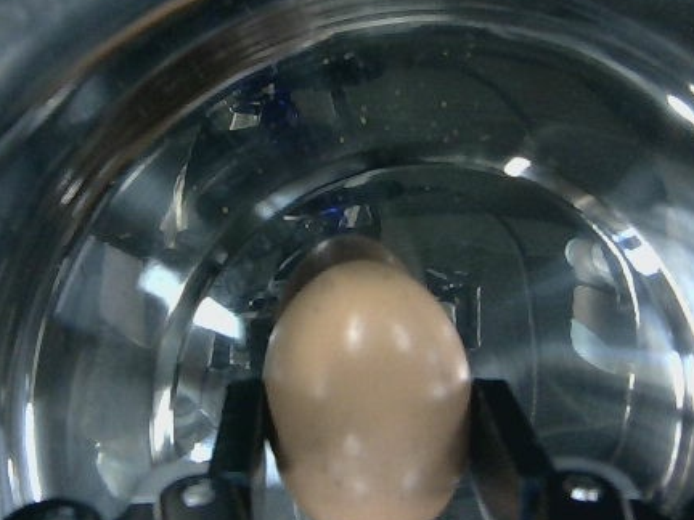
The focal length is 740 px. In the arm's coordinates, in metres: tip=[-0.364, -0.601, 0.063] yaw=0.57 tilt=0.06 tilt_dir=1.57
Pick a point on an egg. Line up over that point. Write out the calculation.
Egg: at (363, 371)
Spot straight below the gripper: (367, 424)
Error right in the image ~ -0.003 m
Error up in the image ~ 0.020 m
Image right, in the arm's axes = (cos(yaw), sin(yaw)) = (cos(0.57), sin(0.57)) = (0.842, 0.540)
Image up, in the arm's axes = (-sin(yaw), cos(yaw)) = (-0.540, 0.842)
Move = error right * image right + error up * image up = -0.003 * (0.842, 0.540) + 0.020 * (-0.540, 0.842) = (-0.013, 0.015) m
Goal = tip + move = (-0.364, -0.601) + (-0.013, 0.015) = (-0.377, -0.586) m
Length of the move = sqrt((-0.013)**2 + 0.015**2) = 0.01985 m
Lined up before the move (within 0.02 m)? 0.01985 < 0.02, so yes
